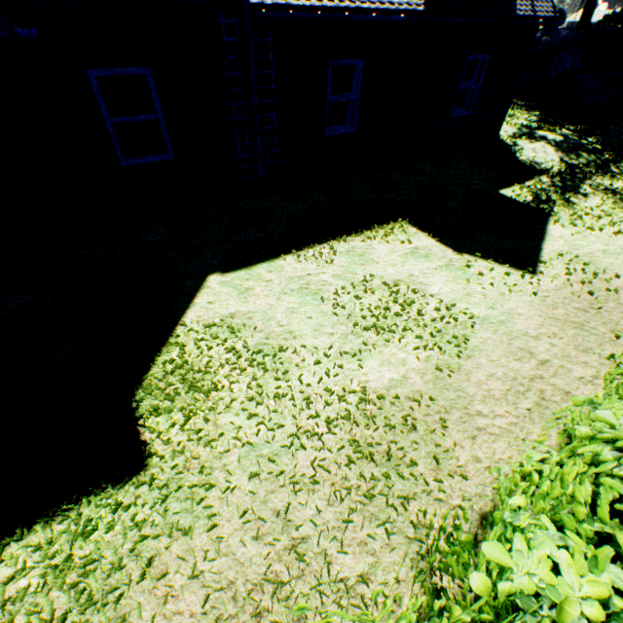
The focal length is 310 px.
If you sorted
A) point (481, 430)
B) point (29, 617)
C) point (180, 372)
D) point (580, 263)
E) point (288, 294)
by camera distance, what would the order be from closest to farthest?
point (29, 617) → point (481, 430) → point (180, 372) → point (288, 294) → point (580, 263)

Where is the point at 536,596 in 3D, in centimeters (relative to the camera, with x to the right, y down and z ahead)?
(136, 172, 188)

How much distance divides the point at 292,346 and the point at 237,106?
573 cm

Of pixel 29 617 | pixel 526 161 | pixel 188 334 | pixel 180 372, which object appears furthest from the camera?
pixel 526 161

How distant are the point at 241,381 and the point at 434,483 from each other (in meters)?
2.47

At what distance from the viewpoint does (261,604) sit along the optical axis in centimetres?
251

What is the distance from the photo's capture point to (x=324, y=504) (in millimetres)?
3049

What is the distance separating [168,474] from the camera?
10.5ft

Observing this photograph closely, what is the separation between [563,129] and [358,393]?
17.1 m

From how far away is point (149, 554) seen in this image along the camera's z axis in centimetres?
274

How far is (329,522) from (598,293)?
606 centimetres

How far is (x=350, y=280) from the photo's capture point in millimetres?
5617

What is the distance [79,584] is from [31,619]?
1.14 feet

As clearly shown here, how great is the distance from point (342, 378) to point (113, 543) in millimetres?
2814

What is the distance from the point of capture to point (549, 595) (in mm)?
1042

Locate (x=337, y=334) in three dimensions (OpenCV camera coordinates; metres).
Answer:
(0.39, 0.34, 4.67)

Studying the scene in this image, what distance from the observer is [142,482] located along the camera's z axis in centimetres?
310

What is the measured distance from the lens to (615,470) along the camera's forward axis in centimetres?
137

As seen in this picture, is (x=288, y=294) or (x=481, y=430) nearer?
(x=481, y=430)

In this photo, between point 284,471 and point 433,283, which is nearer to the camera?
point 284,471

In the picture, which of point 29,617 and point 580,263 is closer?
point 29,617

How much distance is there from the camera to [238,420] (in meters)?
3.65

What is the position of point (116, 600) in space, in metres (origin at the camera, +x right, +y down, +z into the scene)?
(-1.56, 2.30, 2.48)
